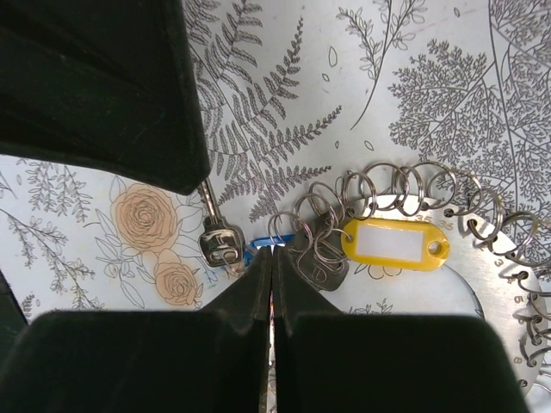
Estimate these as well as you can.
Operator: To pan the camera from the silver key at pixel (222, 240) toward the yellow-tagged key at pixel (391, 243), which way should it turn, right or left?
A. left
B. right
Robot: B.
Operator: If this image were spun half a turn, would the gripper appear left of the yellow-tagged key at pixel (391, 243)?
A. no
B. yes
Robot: A.
